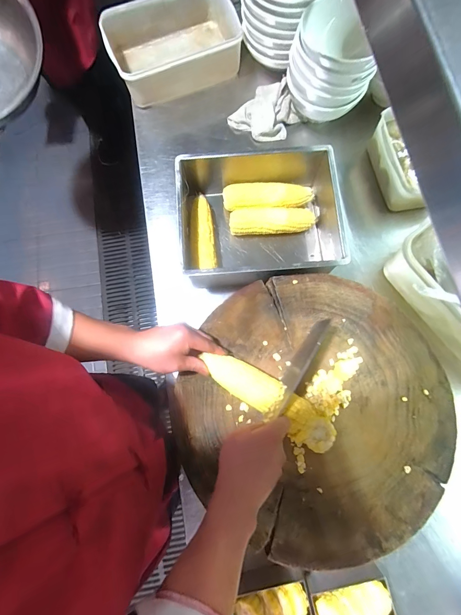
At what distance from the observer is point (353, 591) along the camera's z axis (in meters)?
0.489

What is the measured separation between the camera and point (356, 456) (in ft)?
1.654

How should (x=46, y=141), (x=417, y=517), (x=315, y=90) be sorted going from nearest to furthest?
1. (x=417, y=517)
2. (x=315, y=90)
3. (x=46, y=141)

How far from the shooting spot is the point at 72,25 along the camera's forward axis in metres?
0.871

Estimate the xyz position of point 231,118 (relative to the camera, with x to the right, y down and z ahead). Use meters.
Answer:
(0.003, -0.454, 0.739)

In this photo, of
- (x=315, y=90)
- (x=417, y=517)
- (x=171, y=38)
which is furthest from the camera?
(x=171, y=38)

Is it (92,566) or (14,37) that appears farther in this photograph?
(14,37)

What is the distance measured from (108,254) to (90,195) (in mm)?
367

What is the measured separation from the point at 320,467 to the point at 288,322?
24.3cm

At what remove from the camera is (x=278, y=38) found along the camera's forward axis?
2.221ft

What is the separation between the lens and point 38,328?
15.50 inches

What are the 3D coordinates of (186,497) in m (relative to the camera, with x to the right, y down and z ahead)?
(-0.081, 0.350, 0.567)

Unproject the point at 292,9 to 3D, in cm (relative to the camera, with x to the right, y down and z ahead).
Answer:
(12.7, -61.1, 63.0)

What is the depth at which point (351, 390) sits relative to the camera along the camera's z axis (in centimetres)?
53.2

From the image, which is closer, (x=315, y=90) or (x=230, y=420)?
(x=230, y=420)

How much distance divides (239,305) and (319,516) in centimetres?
35.7

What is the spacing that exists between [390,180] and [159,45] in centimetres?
67.9

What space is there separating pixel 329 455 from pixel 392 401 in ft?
0.467

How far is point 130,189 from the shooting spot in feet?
5.323

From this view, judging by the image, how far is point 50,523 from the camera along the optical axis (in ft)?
0.746

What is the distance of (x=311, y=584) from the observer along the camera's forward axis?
52.2 centimetres

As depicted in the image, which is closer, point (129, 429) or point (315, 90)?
point (129, 429)

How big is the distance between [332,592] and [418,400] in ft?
1.110
